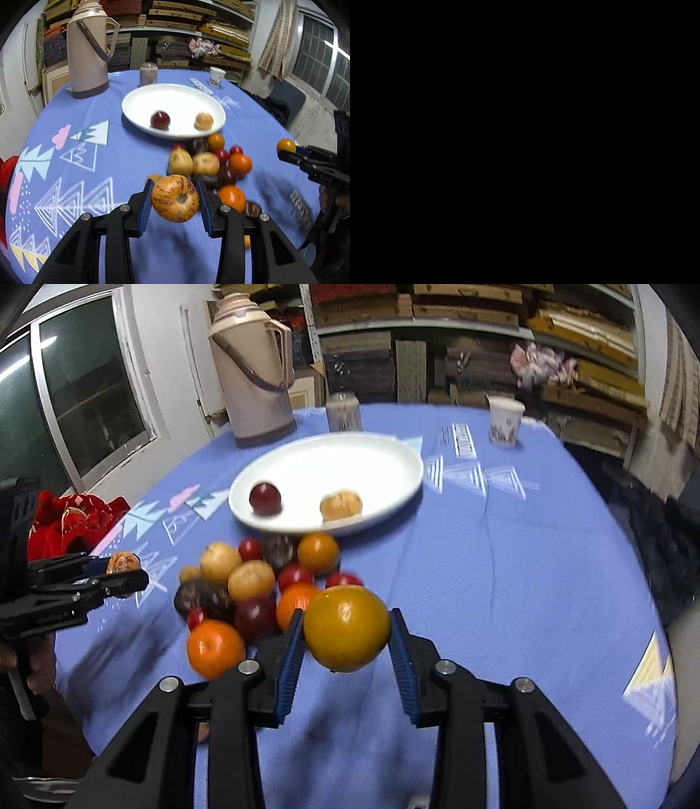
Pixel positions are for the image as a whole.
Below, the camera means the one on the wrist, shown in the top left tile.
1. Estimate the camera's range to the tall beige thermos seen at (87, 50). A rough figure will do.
265 millimetres.
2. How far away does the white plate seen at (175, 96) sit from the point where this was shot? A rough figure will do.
399 millimetres.
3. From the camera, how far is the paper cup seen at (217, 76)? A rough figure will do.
518 millimetres.
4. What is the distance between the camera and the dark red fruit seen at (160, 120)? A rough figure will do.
252 millimetres.
